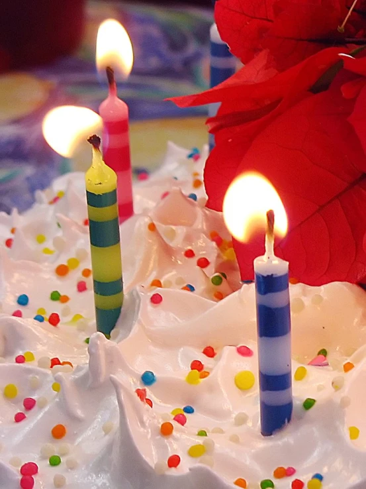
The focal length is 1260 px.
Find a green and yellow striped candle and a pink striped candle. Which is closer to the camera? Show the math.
Green and yellow striped candle: pixel (103, 240), depth ≈ 25.3 cm
Pink striped candle: pixel (118, 146), depth ≈ 29.5 cm
Depths: 25.3 < 29.5
Closer: green and yellow striped candle
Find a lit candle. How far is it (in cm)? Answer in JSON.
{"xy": [267, 295], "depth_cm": 21.5}
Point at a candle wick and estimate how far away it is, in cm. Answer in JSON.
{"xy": [270, 234], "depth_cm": 21.0}
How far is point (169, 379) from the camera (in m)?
0.24
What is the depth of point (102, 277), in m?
0.26
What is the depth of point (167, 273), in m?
0.28
